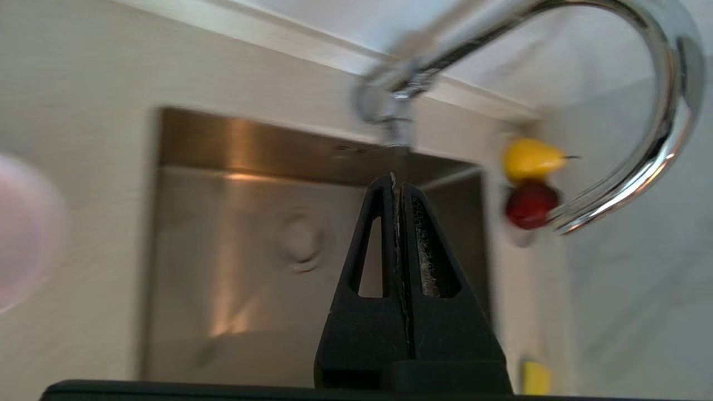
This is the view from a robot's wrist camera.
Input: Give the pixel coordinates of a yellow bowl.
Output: I can't answer that: there isn't a yellow bowl in the photo.
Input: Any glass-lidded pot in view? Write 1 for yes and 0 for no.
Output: 0
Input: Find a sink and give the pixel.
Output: 233,250
